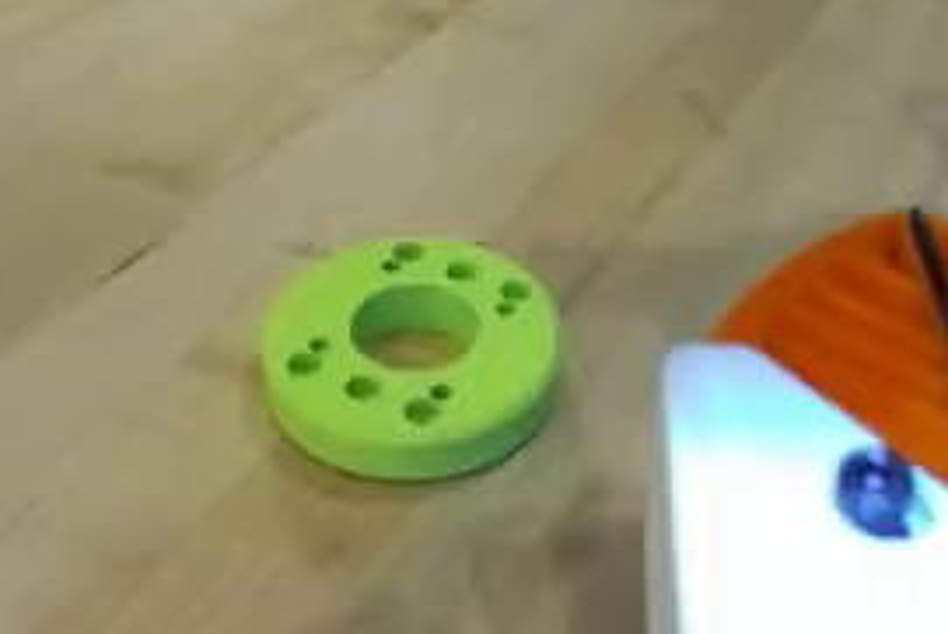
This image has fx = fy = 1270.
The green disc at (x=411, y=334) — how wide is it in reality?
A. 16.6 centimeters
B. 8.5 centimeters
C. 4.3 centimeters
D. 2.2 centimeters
B
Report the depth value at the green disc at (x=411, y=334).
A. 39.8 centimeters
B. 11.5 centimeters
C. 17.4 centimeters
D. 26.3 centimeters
A
